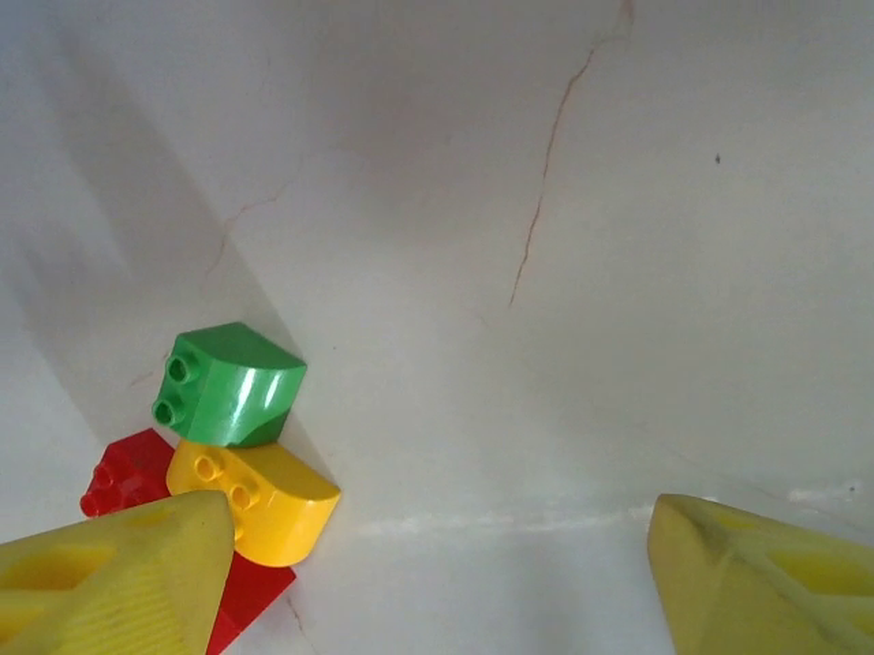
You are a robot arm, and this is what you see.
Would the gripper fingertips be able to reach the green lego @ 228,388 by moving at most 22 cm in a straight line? yep
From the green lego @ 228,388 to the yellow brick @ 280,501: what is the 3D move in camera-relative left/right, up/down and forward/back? 1.5 cm to the right; 3.8 cm down; 0.6 cm forward
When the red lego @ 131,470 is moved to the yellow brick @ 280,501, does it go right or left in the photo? right
